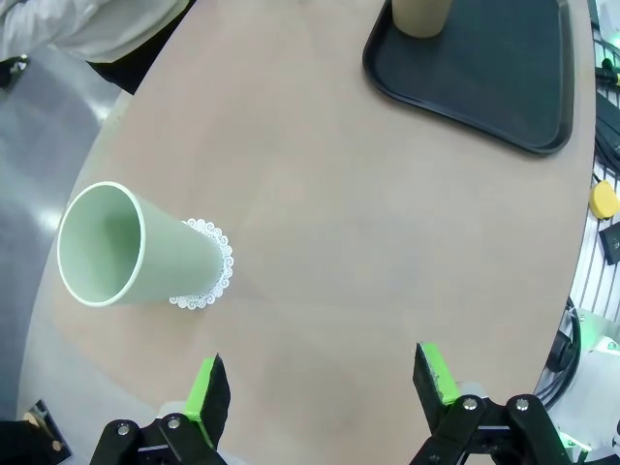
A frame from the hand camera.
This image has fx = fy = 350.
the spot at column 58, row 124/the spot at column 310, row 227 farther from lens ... the spot at column 58, row 124
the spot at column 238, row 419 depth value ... 33.1 centimeters
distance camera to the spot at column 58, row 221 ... 148.7 centimeters
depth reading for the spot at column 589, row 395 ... 32.4 centimeters
